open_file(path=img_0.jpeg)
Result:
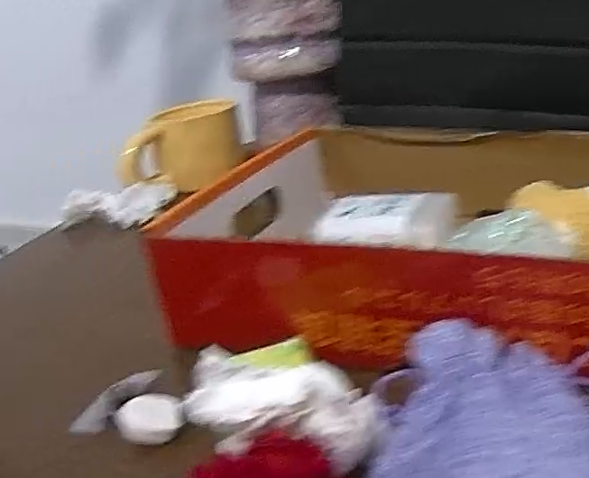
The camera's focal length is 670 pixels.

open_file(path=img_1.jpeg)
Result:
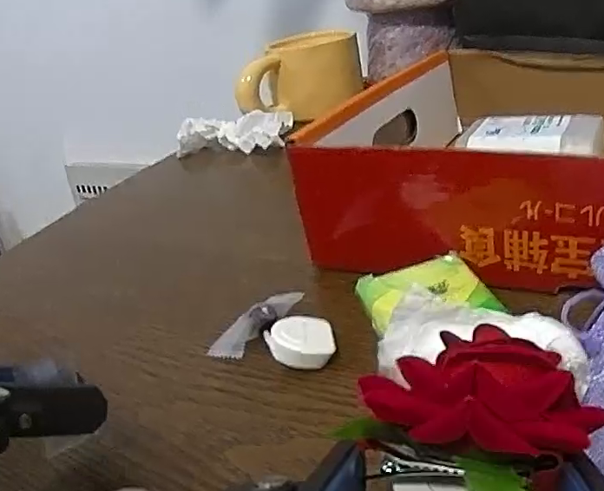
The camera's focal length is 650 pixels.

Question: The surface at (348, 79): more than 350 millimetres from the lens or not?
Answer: Yes.

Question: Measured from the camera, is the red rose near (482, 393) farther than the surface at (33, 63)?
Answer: No.

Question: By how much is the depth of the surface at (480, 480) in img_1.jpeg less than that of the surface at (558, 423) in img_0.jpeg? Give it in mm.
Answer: 104 millimetres.

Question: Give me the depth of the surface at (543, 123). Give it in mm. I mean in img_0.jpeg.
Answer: 572 millimetres.

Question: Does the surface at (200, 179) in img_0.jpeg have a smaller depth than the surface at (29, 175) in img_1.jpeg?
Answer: Yes.

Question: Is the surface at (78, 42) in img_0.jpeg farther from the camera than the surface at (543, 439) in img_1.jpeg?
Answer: Yes.

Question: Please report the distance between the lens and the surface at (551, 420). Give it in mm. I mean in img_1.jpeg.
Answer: 113 millimetres.

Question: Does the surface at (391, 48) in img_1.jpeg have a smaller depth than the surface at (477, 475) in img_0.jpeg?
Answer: No.

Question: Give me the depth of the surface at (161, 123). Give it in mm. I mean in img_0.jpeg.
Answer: 666 millimetres.

